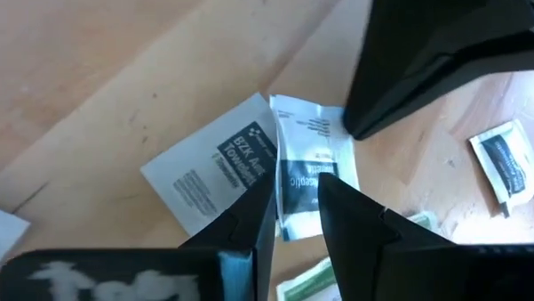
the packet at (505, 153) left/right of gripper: right
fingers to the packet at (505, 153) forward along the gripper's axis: 72 mm
